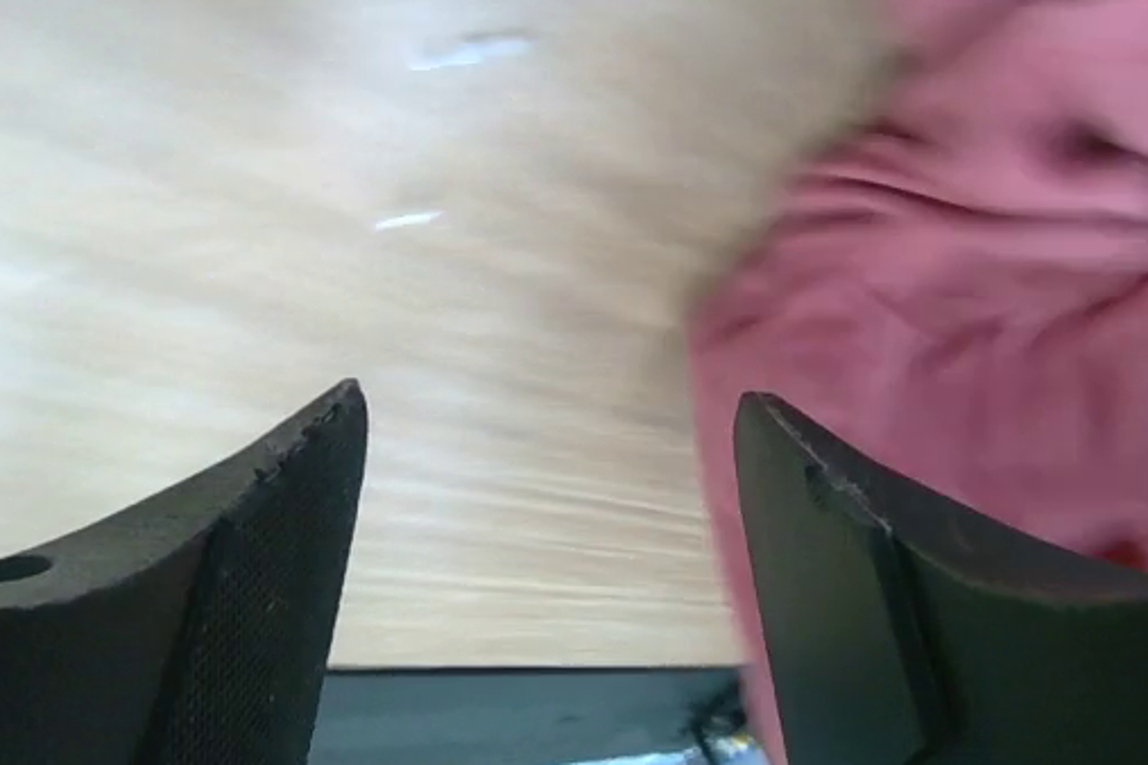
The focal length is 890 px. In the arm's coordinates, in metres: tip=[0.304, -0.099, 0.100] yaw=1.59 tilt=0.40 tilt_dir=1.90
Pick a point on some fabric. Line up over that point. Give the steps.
Fabric: pixel (1024, 290)
Spot straight below the gripper: (416, 137)
Gap right in the picture ≈ 0.167 m
Gap up in the picture ≈ -0.064 m
Picture right, in the arm's axes = (cos(yaw), sin(yaw)) = (cos(1.59), sin(1.59)) = (-0.019, 1.000)
Picture up, in the arm's axes = (-sin(yaw), cos(yaw)) = (-1.000, -0.019)
Move = gap right × picture right + gap up × picture up = 0.167 × (-0.019, 1.000) + (-0.064) × (-1.000, -0.019) = (0.061, 0.168) m
Target = tip + move = (0.304, -0.099) + (0.061, 0.168) = (0.365, 0.069) m
Distance to move = √(0.061² + 0.168²) = 0.179 m
Lined up to begin with (within 0.02 m)? 0.179 ≥ 0.02, so no
